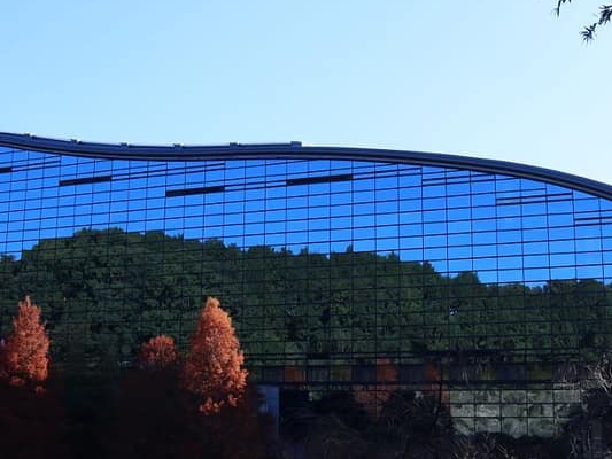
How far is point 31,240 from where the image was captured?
56174mm

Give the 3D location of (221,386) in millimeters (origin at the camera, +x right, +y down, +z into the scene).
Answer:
(-3099, 5725, 34539)

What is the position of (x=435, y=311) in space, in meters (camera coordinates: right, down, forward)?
(6.47, 4.13, 48.49)

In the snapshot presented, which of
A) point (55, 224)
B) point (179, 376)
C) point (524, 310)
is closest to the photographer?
point (179, 376)

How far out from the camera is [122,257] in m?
54.5

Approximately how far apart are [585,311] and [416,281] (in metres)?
8.21

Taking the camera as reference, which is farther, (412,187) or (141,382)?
(412,187)

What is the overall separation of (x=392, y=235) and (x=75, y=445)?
20.7 metres

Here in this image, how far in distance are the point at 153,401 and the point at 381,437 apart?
2089cm

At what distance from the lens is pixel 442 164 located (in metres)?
50.4

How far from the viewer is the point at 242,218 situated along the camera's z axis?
5318 cm

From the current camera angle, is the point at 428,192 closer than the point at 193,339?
No

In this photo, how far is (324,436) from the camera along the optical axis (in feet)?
49.6

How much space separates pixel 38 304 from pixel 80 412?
57.9ft

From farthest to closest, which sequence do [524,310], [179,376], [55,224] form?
[55,224]
[524,310]
[179,376]

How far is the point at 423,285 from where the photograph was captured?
161 feet

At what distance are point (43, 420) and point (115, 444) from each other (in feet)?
9.52

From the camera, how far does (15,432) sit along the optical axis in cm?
3398

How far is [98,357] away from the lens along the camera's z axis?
5166 cm

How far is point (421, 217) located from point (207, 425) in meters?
21.1

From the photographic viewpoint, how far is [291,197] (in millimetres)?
52682

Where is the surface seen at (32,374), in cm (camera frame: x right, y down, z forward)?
(-1035, 550, 3528)

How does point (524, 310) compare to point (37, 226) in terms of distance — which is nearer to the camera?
point (524, 310)
